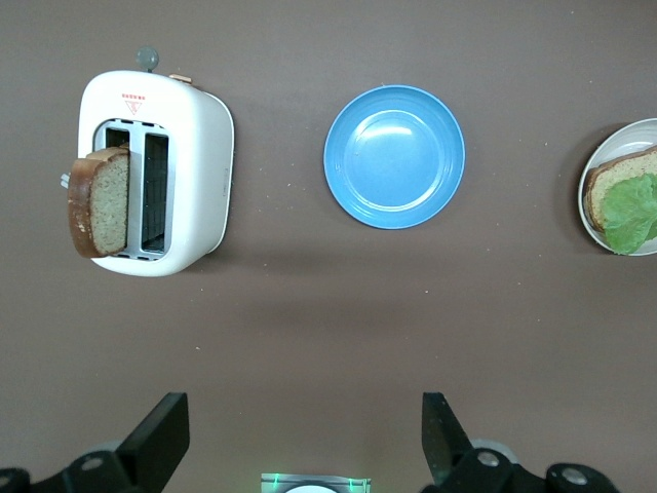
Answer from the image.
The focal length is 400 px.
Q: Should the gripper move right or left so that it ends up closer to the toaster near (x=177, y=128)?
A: left
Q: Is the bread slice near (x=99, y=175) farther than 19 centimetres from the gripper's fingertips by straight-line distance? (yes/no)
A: yes
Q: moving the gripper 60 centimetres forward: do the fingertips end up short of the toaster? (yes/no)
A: no
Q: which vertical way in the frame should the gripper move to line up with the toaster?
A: up
